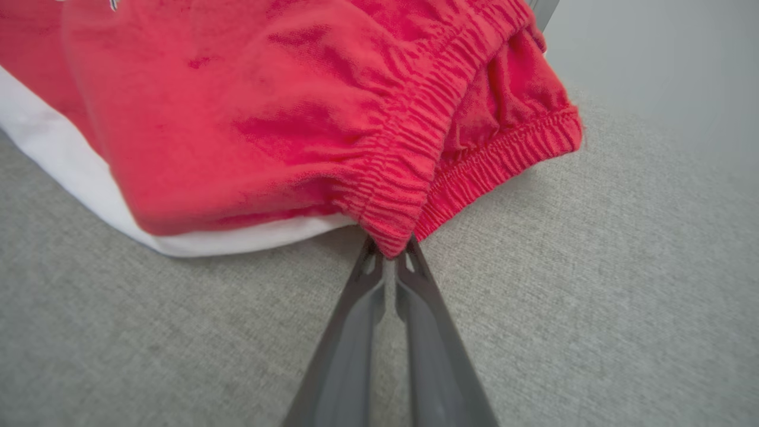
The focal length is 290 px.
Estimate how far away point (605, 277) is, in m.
0.13
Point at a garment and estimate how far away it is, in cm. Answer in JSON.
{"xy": [264, 111], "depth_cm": 9.0}
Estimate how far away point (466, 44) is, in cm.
9.4
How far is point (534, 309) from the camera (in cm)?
11.4
